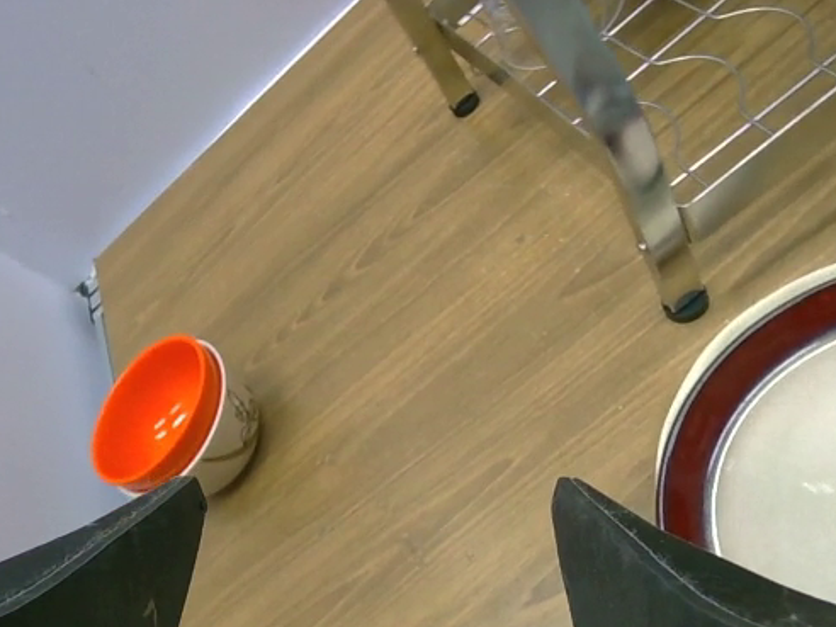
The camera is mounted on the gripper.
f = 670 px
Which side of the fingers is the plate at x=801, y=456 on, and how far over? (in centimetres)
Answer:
right: 16.5 cm
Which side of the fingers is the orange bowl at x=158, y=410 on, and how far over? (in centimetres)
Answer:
left: 17.4 cm
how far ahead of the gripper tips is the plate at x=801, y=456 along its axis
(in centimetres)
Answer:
7.3 cm
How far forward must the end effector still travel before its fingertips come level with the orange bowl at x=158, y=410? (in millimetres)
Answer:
233 mm
